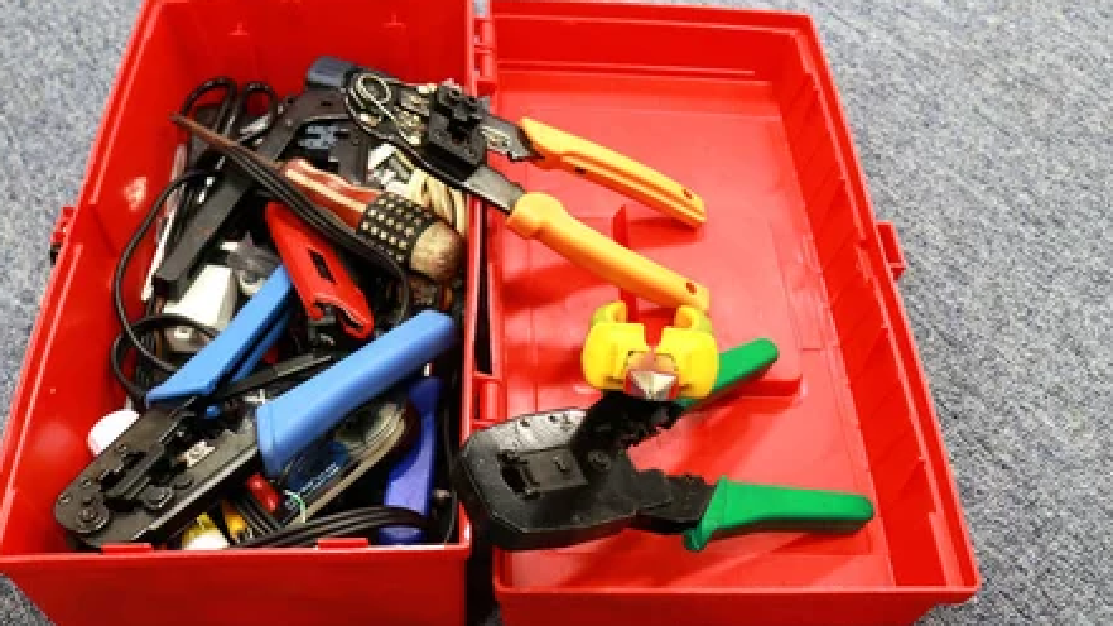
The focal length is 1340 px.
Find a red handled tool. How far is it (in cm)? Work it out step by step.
Pixel: (319, 276)
Opposite edges: (268, 205), (364, 336)
Apparent size = √((364 − 268)² + (336 − 205)²) = 162 px
Real size ≈ 7.3 cm
Distance from the camera = focal length × real size / apparent size = 1340 × 7.3 / 162 = 60.4 cm
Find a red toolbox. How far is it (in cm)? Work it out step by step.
Pixel: (526, 331)
Opposite edges: (34, 331), (904, 324)
Apparent size = √((904 − 34)² + (331 − 324)²) = 870 px
Real size ≈ 41.2 cm
Distance from the camera = focal length × real size / apparent size = 1340 × 41.2 / 870 = 63.5 cm
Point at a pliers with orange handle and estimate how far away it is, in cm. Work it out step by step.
Pixel: (531, 215)
Opposite edges: (314, 64), (707, 291)
Apparent size = √((707 − 314)² + (291 − 64)²) = 454 px
Real size ≈ 20.6 cm
Distance from the camera = focal length × real size / apparent size = 1340 × 20.6 / 454 = 60.8 cm
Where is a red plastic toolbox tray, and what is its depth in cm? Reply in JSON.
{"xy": [89, 326], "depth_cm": 59.3}
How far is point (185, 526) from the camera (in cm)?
55.5
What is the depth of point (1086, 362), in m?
0.726
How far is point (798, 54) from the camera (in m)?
0.714
